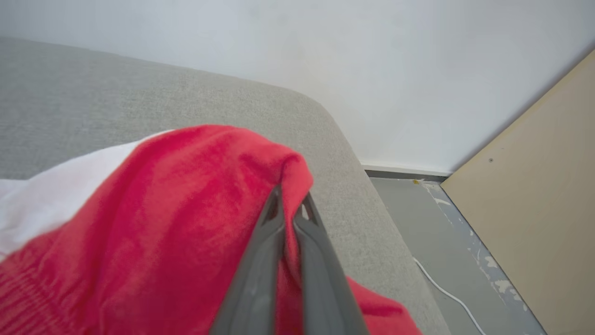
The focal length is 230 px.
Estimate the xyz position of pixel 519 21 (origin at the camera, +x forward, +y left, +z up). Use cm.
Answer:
(47.3, -49.3, 36.6)

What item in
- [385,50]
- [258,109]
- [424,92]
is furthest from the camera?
[424,92]

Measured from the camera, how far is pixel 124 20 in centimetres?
35.3

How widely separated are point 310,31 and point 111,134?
392 millimetres

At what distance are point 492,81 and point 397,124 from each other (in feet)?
0.884

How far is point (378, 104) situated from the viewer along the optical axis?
1.899 ft

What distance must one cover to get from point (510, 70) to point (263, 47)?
2.106ft

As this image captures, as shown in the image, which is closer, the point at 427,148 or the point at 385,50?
the point at 385,50

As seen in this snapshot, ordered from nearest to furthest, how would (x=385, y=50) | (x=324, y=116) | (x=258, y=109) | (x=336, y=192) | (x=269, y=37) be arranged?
(x=336, y=192) < (x=258, y=109) < (x=324, y=116) < (x=269, y=37) < (x=385, y=50)

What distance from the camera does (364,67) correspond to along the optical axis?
1.634ft

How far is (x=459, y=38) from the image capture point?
48.3 centimetres

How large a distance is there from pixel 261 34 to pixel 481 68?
0.546 metres

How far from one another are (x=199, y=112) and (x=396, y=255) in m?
0.245

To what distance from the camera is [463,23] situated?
45.8 cm

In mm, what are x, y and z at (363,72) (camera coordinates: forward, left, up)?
(506, -145, 252)

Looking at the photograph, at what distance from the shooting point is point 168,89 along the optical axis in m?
0.248

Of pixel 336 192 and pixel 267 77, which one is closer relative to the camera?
pixel 336 192

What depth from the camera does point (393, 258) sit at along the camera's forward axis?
0.211 m

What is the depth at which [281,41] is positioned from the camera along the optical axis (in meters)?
0.429

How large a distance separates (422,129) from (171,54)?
2.184ft

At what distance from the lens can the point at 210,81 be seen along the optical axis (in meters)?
0.298

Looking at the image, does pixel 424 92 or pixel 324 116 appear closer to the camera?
pixel 324 116

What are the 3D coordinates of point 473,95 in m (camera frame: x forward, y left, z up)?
(0.617, -0.487, 0.249)
